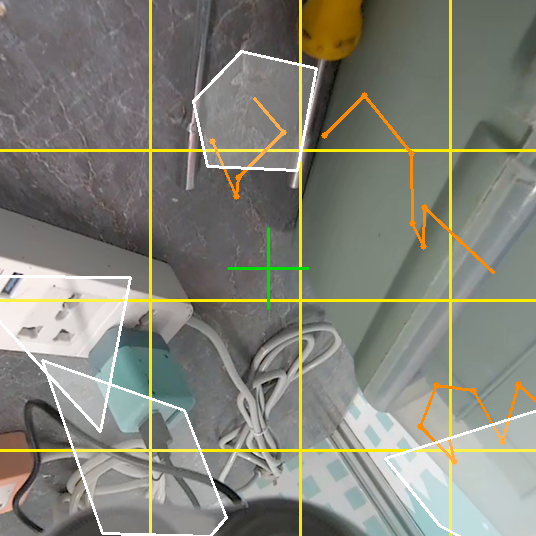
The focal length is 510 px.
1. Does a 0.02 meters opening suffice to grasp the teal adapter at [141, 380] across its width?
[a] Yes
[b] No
b
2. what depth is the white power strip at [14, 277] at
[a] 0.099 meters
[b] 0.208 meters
b
